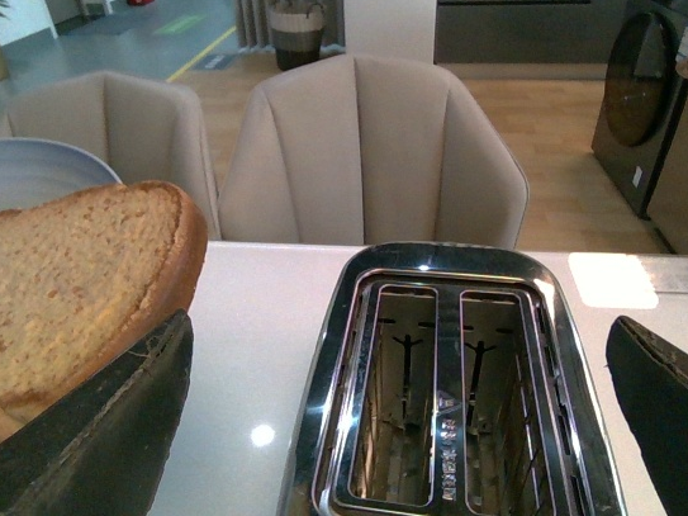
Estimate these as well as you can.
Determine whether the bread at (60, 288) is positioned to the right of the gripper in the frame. no
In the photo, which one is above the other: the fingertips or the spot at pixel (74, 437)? the fingertips
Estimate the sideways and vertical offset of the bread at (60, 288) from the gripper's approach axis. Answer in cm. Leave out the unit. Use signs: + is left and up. 12.1, -4.9
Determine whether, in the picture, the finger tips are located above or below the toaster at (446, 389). above
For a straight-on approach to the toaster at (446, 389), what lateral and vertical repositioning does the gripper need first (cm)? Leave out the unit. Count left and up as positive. -3.9, -14.1
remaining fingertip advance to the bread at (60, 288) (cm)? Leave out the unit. 7.6
